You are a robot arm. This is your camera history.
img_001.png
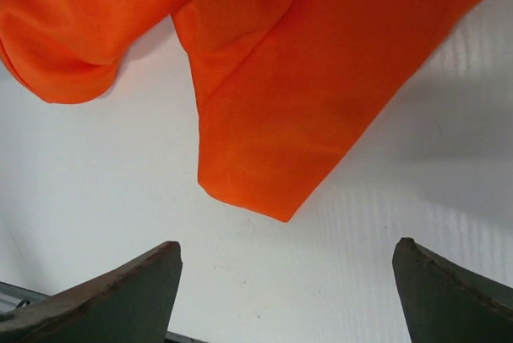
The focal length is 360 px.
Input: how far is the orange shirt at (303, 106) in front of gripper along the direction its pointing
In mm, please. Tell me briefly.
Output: The orange shirt at (303, 106): 63 mm.
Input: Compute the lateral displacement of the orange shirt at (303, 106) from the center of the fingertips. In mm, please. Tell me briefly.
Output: 8 mm to the right, more or less.
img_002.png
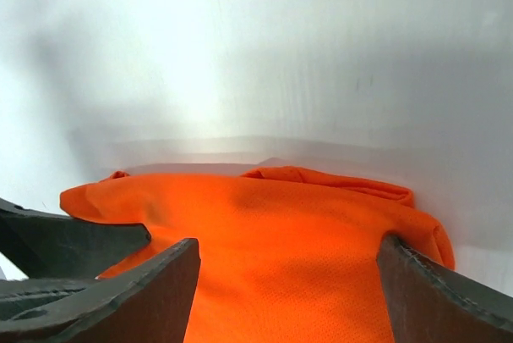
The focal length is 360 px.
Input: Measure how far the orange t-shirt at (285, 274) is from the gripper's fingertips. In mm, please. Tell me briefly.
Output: approx 34 mm
